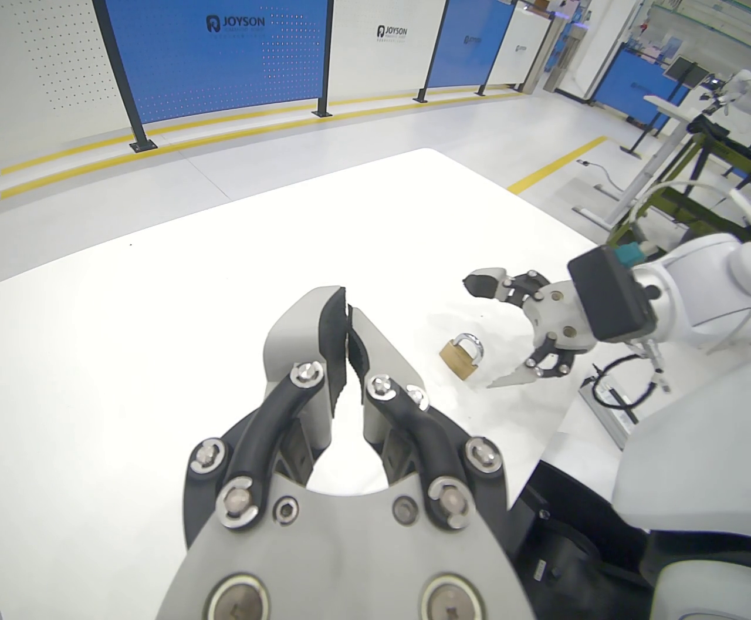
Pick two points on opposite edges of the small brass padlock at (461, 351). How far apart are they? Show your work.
True span ≈ 4.2 cm
Opposite edges: (451, 340), (477, 367)
Apparent span = √((477 − 451)² + (367 − 340)²) = 37 px
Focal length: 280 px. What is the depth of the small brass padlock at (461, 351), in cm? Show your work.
Depth = focal length × true span ÷ apparent span = 280 × 4.2 ÷ 37 = 31.8 cm
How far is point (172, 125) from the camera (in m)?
1.816
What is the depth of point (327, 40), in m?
2.024
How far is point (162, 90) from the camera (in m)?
1.573
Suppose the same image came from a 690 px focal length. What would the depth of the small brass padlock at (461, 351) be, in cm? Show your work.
Depth = focal length × true span ÷ apparent span = 690 × 4.2 ÷ 37 = 78.3 cm
